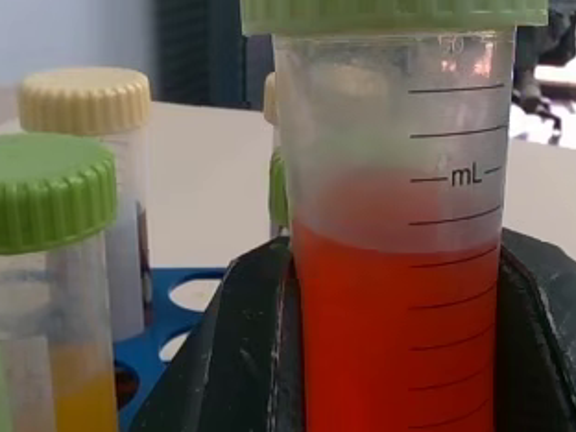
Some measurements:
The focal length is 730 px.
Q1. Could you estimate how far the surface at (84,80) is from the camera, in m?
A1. Looks like 0.196 metres.

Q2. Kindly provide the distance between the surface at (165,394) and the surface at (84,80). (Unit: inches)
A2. Looks like 5.7 inches.

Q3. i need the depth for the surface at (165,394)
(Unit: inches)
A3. That's 2.7 inches.

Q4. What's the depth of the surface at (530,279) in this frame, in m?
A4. It's 0.078 metres away.

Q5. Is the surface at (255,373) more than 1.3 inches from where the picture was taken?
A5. yes

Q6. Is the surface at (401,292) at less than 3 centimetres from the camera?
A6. no

